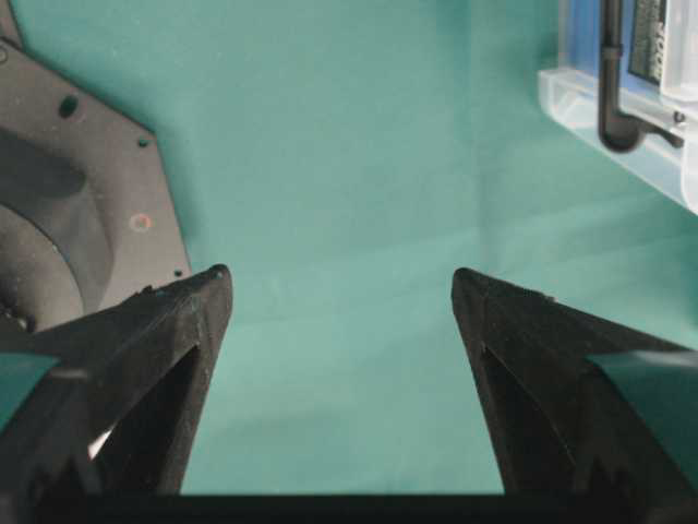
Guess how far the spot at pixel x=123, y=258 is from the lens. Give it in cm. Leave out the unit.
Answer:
40.3
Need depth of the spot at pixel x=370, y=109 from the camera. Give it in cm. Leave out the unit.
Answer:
41.7
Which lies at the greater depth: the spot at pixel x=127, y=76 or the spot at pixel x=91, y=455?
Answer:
spot at pixel x=127, y=76
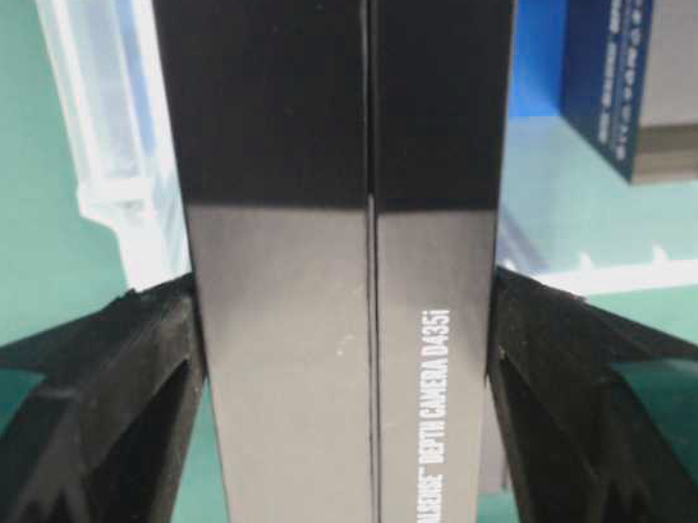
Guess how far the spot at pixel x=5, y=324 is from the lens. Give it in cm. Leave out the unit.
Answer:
48.0
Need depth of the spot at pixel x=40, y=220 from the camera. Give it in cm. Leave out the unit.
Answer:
44.9
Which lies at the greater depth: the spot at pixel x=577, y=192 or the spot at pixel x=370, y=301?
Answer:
spot at pixel x=577, y=192
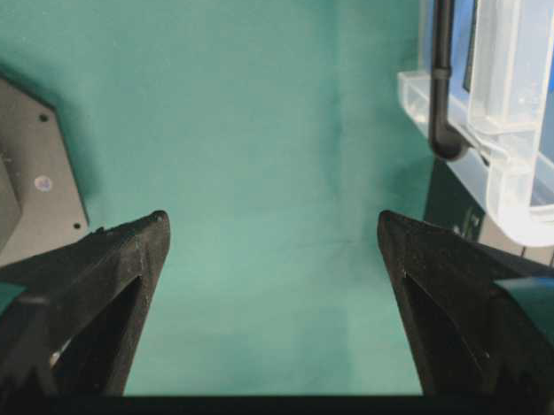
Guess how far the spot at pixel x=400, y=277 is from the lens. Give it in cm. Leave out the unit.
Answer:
14.5
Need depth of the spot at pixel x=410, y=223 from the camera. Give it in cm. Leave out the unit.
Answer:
14.8
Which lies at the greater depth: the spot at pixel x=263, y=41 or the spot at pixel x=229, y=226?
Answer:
spot at pixel x=229, y=226
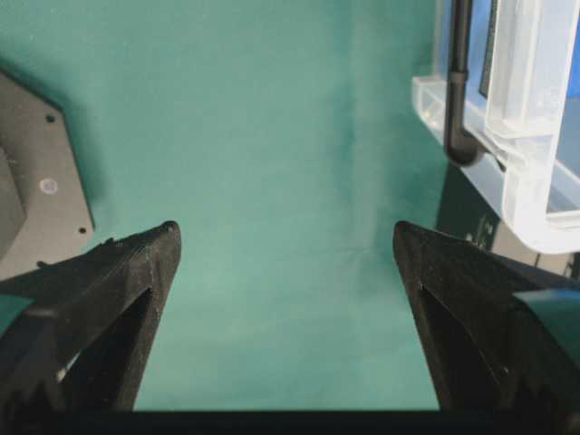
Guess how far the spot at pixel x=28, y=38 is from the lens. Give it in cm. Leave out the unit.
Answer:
34.5
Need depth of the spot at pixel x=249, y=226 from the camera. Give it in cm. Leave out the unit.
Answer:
42.4
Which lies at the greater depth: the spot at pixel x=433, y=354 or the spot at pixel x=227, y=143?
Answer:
spot at pixel x=227, y=143
